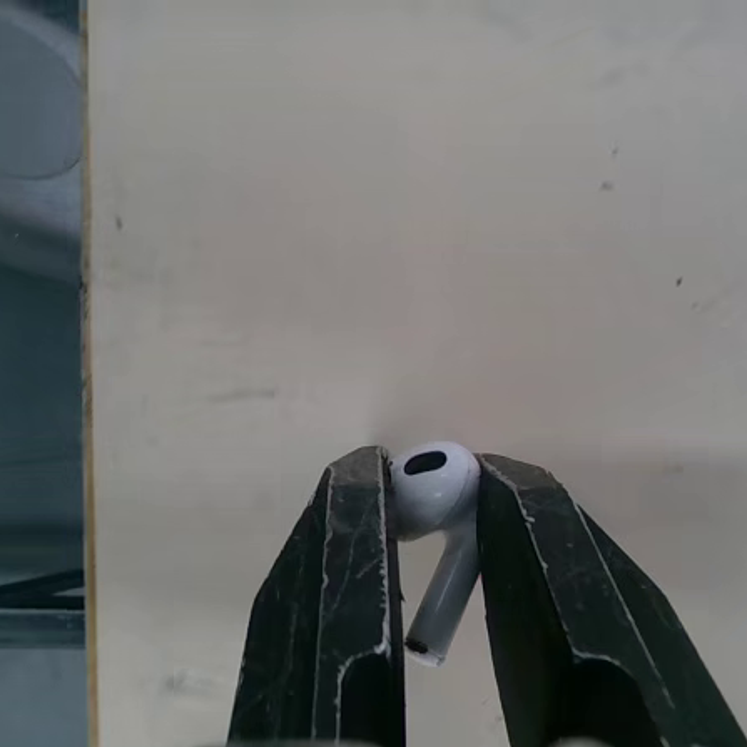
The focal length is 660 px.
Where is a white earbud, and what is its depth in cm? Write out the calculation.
Location: (435, 503)
Opposite edges: (435, 443), (435, 665)
Size in the image = 665 - 443 = 222 px
Actual size ≈ 3.2 cm
Depth = focal length · actual size / size in the image = 660 · 3.2 / 222 = 9.5 cm
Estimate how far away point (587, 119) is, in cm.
10.0
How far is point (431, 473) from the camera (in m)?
0.096
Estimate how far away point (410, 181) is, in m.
0.100
